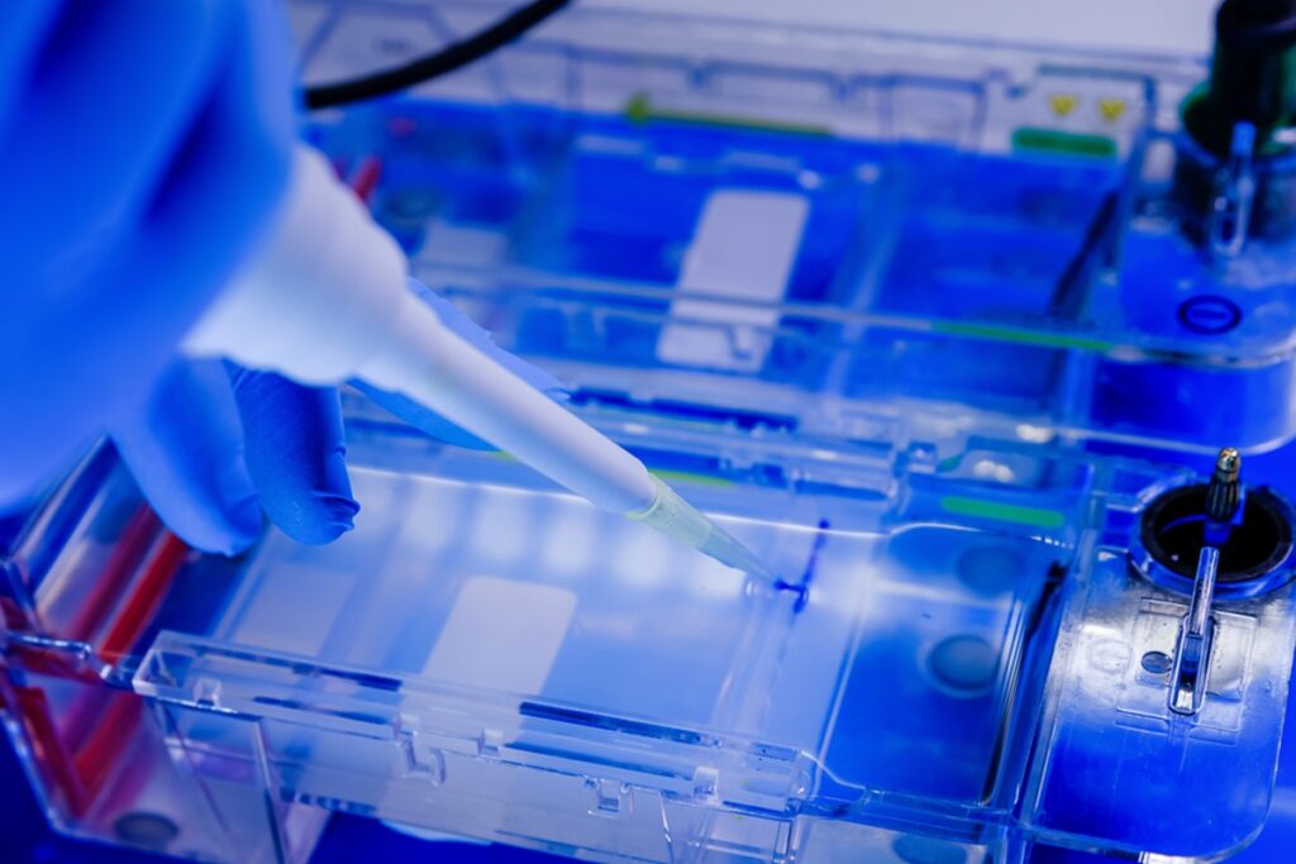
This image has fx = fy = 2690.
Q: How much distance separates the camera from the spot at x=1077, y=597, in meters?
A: Close to 0.586 m.
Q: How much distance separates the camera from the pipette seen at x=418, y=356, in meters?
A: Close to 0.443 m.
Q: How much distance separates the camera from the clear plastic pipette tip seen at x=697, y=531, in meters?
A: Close to 0.570 m.
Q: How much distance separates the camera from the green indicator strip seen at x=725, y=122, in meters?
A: Close to 0.753 m.
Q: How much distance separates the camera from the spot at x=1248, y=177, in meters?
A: Close to 0.654 m.
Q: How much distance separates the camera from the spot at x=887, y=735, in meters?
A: Close to 0.585 m.
